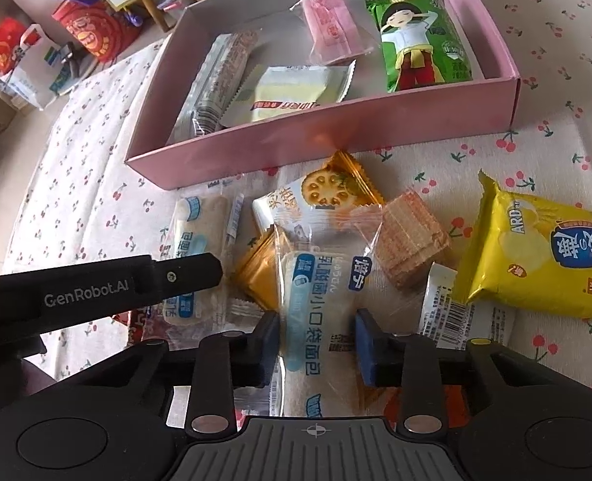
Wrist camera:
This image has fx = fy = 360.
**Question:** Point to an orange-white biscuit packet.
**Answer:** 316,197

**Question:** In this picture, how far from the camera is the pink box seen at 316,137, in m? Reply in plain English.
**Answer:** The camera is 0.206 m from the pink box seen at 316,137.

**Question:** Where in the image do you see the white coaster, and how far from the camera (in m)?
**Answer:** I don't see the white coaster anywhere in the frame.

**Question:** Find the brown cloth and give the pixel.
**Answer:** I don't see the brown cloth anywhere in the frame.

